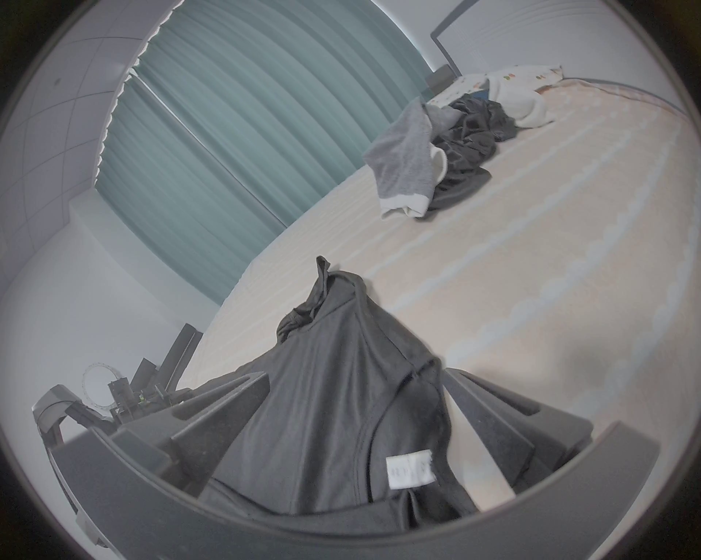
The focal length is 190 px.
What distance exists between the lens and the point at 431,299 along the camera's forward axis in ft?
0.563

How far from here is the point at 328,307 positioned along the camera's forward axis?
10.35 inches

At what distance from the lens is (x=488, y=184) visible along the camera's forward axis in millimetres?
213

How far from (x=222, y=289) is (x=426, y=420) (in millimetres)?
2608

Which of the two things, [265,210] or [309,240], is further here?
[265,210]

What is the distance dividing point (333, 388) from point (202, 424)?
0.139 meters

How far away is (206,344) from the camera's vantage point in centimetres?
73.5

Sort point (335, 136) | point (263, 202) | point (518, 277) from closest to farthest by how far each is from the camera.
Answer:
point (518, 277) < point (335, 136) < point (263, 202)

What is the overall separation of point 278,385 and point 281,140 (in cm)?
157.4

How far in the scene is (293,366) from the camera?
23.0cm

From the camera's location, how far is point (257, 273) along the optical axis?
0.877 meters

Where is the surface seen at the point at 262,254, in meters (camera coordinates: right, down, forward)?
(-0.618, -0.183, 1.264)

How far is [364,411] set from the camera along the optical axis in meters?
0.134

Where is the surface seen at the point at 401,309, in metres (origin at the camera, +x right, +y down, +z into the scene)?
(0.052, 0.030, 0.189)

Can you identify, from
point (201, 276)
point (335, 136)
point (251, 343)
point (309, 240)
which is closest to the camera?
point (251, 343)

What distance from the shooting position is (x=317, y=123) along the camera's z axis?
3.663 feet

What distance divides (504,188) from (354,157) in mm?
1373

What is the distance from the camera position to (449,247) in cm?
19.7

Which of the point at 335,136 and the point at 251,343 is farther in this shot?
the point at 335,136

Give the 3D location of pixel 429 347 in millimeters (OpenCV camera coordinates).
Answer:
(65, 55, 143)

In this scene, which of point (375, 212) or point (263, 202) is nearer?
point (375, 212)

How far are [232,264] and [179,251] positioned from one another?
717 mm

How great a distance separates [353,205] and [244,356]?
0.495 meters
